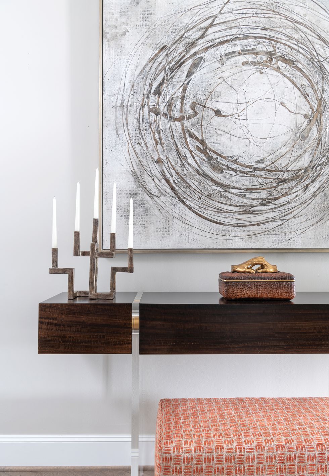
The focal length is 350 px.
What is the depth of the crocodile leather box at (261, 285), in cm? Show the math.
Edge pixels: (218, 285), (295, 285)
Actual span ≈ 25.9 cm
Span in the image = 295 - 218 = 77 px
Distance from the camera = focal length × actual span / span in the image = 350 × 25.9 / 77 = 117.7 cm
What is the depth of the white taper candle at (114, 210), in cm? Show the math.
Edge pixels: (115, 182), (113, 233)
Actual span ≈ 17.4 cm
Span in the image = √((115 - 113)² + (233 - 182)²) = 51 px
Distance from the camera = focal length × actual span / span in the image = 350 × 17.4 / 51 = 119.4 cm
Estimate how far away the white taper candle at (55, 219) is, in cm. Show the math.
Edge pixels: (55, 197), (54, 248)
Actual span ≈ 17.7 cm
Span in the image = √((55 - 54)² + (248 - 197)²) = 51 px
Distance from the camera = focal length × actual span / span in the image = 350 × 17.7 / 51 = 121.5 cm
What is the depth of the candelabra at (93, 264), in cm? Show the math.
Edge pixels: (49, 268), (133, 268)
Actual span ≈ 29.2 cm
Span in the image = 133 - 49 = 84 px
Distance from the camera = focal length × actual span / span in the image = 350 × 29.2 / 84 = 121.7 cm
